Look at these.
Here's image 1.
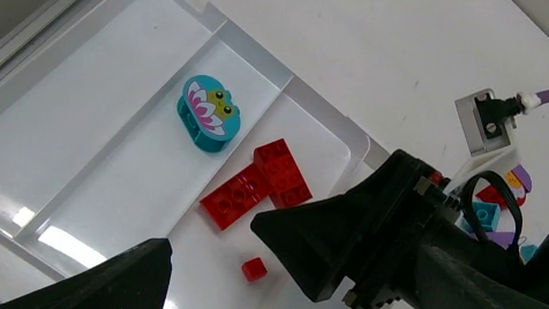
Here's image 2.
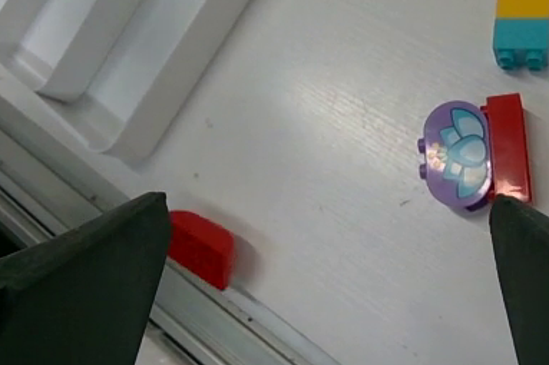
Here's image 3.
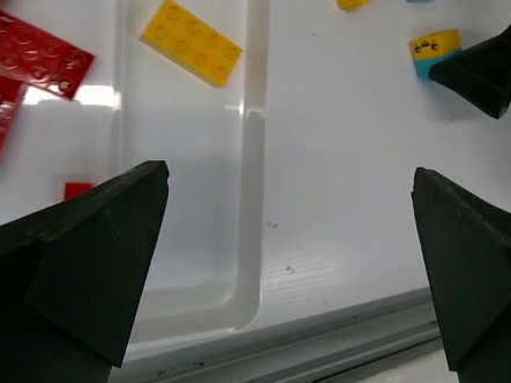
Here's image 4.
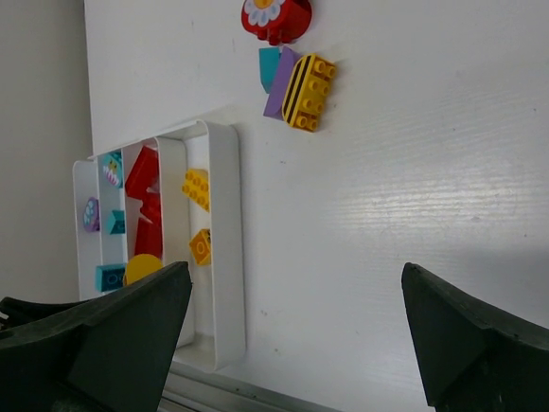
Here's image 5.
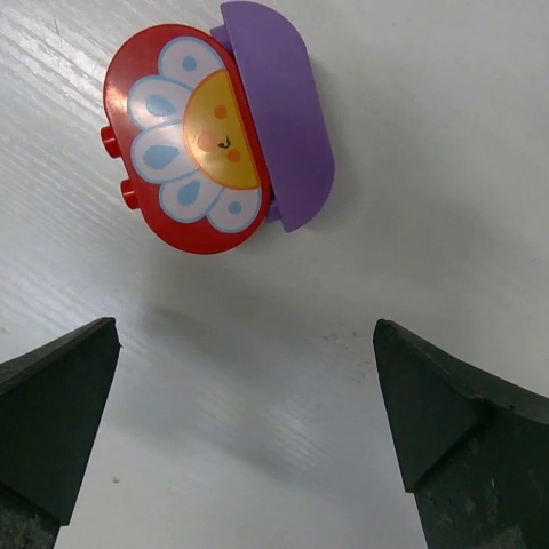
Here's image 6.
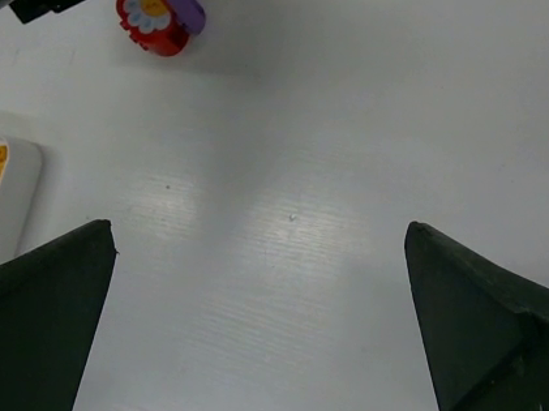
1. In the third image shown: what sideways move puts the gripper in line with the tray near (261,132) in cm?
Left: 2.8cm
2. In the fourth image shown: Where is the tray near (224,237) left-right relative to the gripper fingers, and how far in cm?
Left: 8.4cm
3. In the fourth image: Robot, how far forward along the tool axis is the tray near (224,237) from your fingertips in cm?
16.0cm
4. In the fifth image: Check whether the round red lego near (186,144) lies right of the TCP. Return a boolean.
False
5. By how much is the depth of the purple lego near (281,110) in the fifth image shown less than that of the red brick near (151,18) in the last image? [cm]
29.7cm
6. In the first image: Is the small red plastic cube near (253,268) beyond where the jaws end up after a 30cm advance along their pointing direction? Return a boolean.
False
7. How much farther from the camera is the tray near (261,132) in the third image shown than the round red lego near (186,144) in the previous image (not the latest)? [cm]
21.2cm
